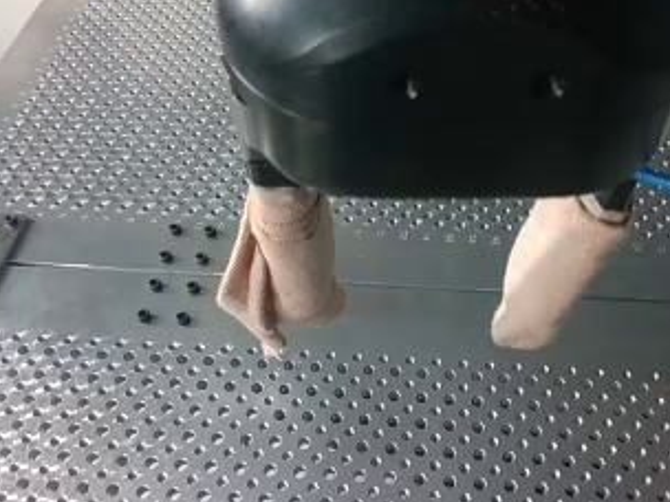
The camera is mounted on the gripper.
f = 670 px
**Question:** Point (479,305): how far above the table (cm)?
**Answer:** ~0.0 cm

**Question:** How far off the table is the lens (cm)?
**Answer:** ~44.5 cm

